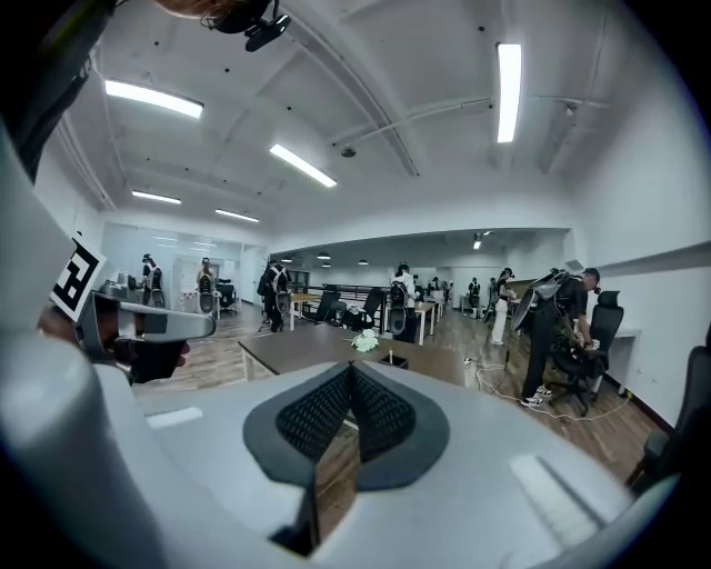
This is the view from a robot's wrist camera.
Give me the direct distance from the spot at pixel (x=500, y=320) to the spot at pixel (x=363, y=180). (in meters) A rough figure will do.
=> Going straight from the spot at pixel (x=500, y=320) to the spot at pixel (x=363, y=180) covers 4.2 meters.
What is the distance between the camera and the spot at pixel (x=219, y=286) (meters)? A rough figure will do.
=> From the lens, the spot at pixel (x=219, y=286) is about 4.0 meters away.
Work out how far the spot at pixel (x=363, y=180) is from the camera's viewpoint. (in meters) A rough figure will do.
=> Looking through the camera, the spot at pixel (x=363, y=180) is about 3.6 meters away.
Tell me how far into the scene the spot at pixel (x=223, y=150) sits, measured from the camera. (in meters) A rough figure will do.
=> Judging by eye, the spot at pixel (x=223, y=150) is 2.4 meters from the camera.
